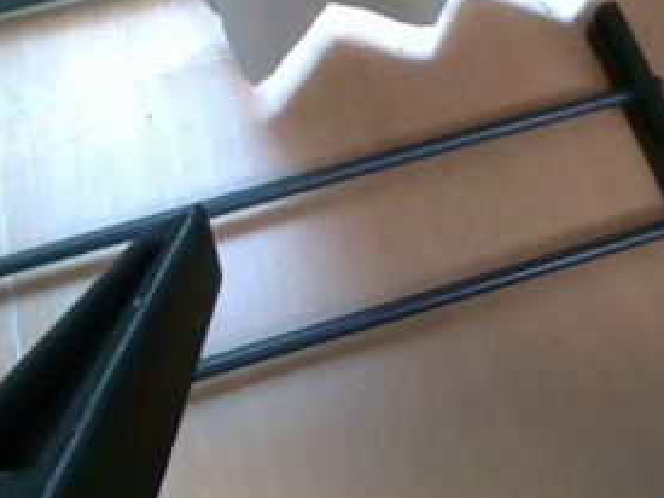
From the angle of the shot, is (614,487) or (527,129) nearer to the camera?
(614,487)

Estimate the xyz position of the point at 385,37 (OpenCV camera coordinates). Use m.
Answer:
(0.064, -0.248, 0.930)

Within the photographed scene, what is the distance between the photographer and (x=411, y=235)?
82.2 cm

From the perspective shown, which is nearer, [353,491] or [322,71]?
[353,491]

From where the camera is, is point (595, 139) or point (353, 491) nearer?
point (353, 491)

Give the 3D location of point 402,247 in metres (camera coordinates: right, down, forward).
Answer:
(0.074, -0.002, 0.818)

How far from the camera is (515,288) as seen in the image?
0.787 metres

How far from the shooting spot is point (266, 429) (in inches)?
29.85

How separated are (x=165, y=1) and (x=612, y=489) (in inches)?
29.26

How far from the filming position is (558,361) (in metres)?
0.751

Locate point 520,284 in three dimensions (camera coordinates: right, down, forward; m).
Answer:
(0.192, 0.035, 0.788)

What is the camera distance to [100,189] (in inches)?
34.59

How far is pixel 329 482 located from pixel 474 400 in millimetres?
155

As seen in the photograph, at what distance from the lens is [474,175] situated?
2.772 feet

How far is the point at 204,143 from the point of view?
2.930 feet

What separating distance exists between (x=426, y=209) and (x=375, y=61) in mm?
200

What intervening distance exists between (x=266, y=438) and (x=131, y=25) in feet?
1.698

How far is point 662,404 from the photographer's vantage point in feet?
2.361

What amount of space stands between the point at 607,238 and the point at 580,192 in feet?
0.219

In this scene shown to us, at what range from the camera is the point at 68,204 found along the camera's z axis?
875mm

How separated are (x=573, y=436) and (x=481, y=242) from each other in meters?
0.217
